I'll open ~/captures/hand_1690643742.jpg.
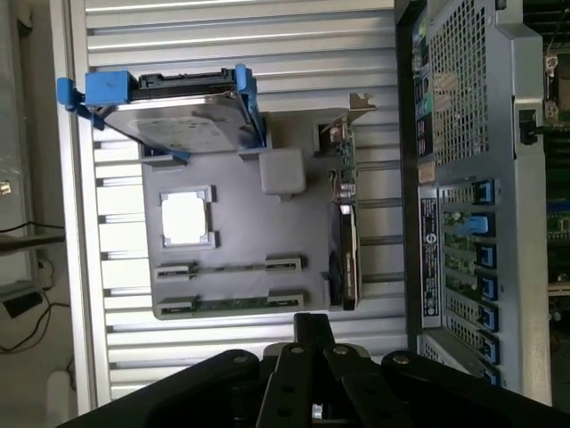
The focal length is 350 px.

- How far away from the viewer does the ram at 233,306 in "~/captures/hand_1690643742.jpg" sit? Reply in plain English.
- The ram at 233,306 in "~/captures/hand_1690643742.jpg" is at a depth of 35.1 centimeters.
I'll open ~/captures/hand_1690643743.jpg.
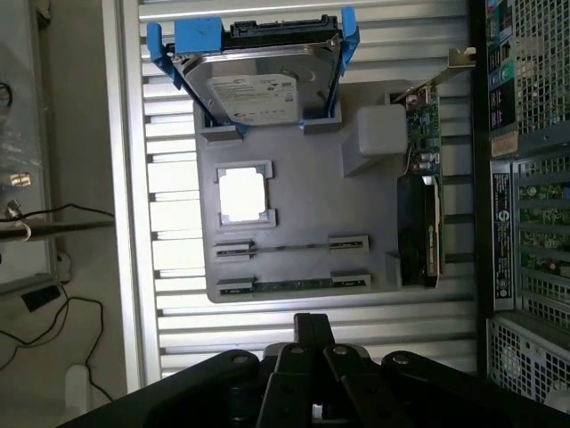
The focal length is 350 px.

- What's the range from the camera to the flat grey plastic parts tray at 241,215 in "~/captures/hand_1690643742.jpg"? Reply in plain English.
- The flat grey plastic parts tray at 241,215 in "~/captures/hand_1690643742.jpg" lies at roughly 36.4 centimeters from the camera.
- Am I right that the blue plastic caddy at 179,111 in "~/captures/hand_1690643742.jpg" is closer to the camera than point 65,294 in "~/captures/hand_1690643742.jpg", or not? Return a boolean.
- True
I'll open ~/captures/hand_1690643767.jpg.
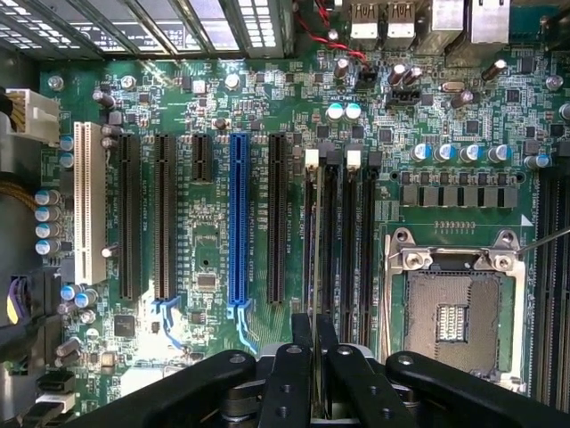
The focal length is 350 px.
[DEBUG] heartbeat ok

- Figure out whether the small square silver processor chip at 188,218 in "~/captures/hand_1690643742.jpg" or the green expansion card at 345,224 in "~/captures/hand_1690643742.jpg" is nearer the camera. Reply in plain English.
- Between the green expansion card at 345,224 in "~/captures/hand_1690643742.jpg" and the small square silver processor chip at 188,218 in "~/captures/hand_1690643742.jpg", the one that comes first in depth is the green expansion card.
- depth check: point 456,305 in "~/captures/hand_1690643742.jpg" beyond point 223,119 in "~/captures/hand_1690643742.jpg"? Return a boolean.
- True
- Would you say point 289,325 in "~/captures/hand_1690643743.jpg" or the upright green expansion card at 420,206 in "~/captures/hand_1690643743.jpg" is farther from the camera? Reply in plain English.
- When point 289,325 in "~/captures/hand_1690643743.jpg" and the upright green expansion card at 420,206 in "~/captures/hand_1690643743.jpg" are compared by camera distance, the farther is point 289,325 in "~/captures/hand_1690643743.jpg".
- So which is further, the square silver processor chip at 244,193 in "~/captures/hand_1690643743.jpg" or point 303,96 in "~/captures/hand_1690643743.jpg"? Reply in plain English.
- As for the square silver processor chip at 244,193 in "~/captures/hand_1690643743.jpg" and point 303,96 in "~/captures/hand_1690643743.jpg", the farther away is the square silver processor chip at 244,193 in "~/captures/hand_1690643743.jpg".
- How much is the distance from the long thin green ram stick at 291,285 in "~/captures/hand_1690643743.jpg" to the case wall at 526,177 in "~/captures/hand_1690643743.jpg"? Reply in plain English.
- distance from the long thin green ram stick at 291,285 in "~/captures/hand_1690643743.jpg" to the case wall at 526,177 in "~/captures/hand_1690643743.jpg" is roughly 23.4 centimeters
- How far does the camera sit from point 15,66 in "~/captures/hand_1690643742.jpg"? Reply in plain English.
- The distance from the camera to point 15,66 in "~/captures/hand_1690643742.jpg" is 114.1 centimeters.
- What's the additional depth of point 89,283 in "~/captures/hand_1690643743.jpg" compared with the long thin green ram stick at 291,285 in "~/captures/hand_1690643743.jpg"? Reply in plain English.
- With the long thin green ram stick at 291,285 in "~/captures/hand_1690643743.jpg" set to zero depth, point 89,283 in "~/captures/hand_1690643743.jpg" sits at 91.2 centimeters.
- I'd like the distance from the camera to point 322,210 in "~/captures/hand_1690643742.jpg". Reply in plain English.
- The range from the camera to point 322,210 in "~/captures/hand_1690643742.jpg" is 36.2 centimeters.
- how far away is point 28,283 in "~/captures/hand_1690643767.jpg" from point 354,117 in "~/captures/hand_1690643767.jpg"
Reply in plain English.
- The actual distance between point 354,117 in "~/captures/hand_1690643767.jpg" and point 28,283 in "~/captures/hand_1690643767.jpg" is close to 18.6 centimeters.
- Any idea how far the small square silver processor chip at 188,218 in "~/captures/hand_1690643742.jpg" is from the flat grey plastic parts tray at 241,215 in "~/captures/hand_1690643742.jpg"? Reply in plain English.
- As the crow flies, the small square silver processor chip at 188,218 in "~/captures/hand_1690643742.jpg" to the flat grey plastic parts tray at 241,215 in "~/captures/hand_1690643742.jpg" is 5.4 centimeters.
